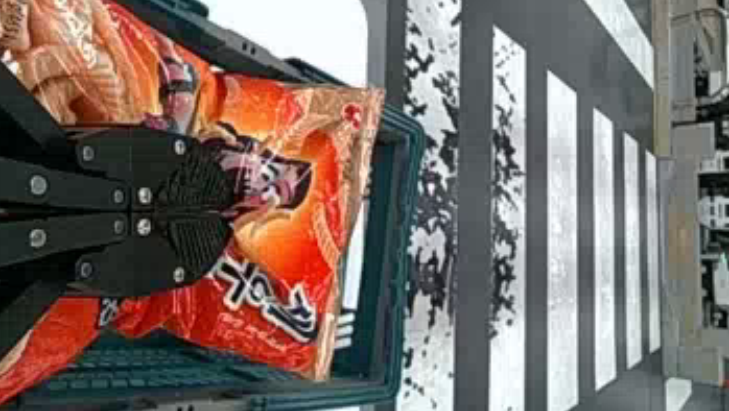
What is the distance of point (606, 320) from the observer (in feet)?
11.904

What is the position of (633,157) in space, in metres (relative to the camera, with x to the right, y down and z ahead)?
(2.715, -0.485, 4.473)

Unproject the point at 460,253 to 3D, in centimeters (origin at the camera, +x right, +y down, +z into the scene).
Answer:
(44.1, 22.1, 206.4)

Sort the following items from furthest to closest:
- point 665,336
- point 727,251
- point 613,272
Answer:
point 727,251
point 665,336
point 613,272

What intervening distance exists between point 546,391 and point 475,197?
1407mm

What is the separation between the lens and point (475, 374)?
2.120 m

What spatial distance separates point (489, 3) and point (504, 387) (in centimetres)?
202.1

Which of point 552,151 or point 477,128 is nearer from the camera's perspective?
point 477,128

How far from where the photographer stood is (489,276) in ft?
7.407

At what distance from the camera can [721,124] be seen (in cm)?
683.0

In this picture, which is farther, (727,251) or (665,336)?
(727,251)

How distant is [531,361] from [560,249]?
808 millimetres

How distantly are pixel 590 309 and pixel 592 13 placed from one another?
7.864 ft

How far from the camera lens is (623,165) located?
4.198 metres

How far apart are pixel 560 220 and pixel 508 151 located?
2.742 feet

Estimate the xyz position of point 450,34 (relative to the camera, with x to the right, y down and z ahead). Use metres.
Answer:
(0.396, -0.791, 2.085)

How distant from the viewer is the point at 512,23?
101.40 inches

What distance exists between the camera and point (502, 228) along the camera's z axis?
2.377 meters

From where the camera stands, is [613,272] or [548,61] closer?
[548,61]

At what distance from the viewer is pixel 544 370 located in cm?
268.6

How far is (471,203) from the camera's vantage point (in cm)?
215.4

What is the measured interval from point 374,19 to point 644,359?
179.99 inches

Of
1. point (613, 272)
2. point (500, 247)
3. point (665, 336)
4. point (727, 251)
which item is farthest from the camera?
point (727, 251)
